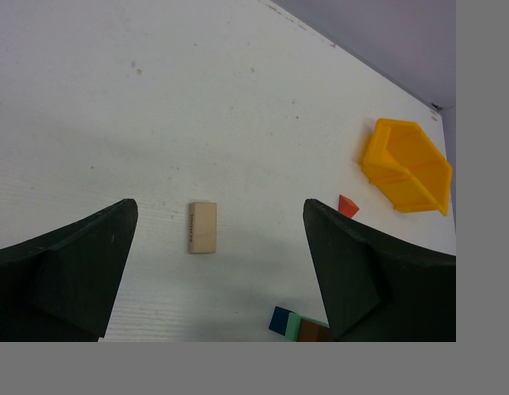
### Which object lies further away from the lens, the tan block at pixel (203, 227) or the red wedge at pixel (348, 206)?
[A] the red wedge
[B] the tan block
A

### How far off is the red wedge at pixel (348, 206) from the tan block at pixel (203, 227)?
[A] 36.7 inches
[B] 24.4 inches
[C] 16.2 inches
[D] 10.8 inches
D

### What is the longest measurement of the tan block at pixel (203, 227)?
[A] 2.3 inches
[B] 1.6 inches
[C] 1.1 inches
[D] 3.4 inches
A

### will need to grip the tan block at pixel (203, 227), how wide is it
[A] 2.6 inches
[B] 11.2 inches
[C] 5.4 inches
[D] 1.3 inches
D

